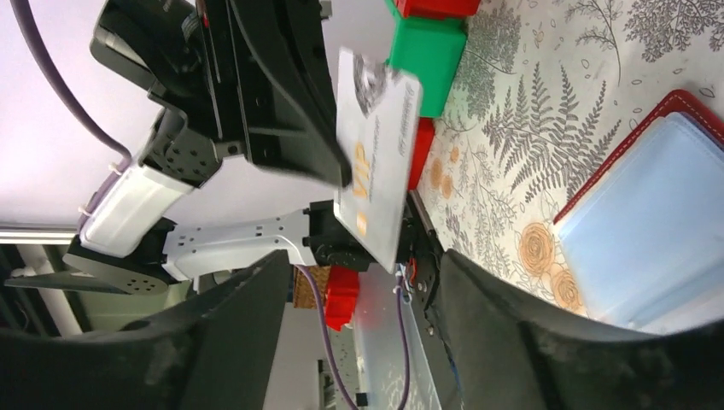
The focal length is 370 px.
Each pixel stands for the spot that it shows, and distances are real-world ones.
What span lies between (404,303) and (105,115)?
61.1 centimetres

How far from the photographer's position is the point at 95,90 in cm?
61.9

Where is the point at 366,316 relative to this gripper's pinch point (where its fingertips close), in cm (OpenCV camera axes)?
(0.4, 23.4, 71.9)

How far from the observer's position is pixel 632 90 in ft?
0.649

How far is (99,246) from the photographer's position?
1.358 ft

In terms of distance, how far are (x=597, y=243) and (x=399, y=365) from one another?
450 mm

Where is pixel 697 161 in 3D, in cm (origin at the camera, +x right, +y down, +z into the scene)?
(14.1, -2.0, 15.5)

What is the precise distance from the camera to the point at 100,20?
0.761ft

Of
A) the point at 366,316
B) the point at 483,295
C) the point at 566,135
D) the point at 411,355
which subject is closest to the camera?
the point at 483,295

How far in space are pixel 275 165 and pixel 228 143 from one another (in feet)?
0.111

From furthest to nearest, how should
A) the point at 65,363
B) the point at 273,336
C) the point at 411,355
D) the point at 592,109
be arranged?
1. the point at 411,355
2. the point at 592,109
3. the point at 273,336
4. the point at 65,363

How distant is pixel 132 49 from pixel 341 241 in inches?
11.54

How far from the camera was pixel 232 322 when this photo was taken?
0.285 ft

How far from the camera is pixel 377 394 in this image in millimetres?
719

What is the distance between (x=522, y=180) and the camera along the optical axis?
0.291m

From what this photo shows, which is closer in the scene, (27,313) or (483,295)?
(483,295)

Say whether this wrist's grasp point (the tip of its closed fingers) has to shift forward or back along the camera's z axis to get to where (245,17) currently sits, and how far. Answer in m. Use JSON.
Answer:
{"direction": "forward", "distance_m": 0.037}

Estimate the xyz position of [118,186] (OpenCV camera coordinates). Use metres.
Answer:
(-0.239, -0.022, 0.354)

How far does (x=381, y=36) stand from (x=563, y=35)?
0.444 m

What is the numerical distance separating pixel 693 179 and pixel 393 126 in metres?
0.131

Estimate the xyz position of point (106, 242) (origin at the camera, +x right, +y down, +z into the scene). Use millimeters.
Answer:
(-291, 37, 411)

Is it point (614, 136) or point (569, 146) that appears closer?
point (614, 136)

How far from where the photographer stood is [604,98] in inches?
8.51

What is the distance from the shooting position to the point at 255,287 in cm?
10.5

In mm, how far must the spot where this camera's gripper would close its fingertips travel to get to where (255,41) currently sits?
124

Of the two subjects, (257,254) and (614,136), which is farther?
(257,254)

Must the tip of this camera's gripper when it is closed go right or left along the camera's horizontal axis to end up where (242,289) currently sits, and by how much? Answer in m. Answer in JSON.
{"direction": "left", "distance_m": 0.031}
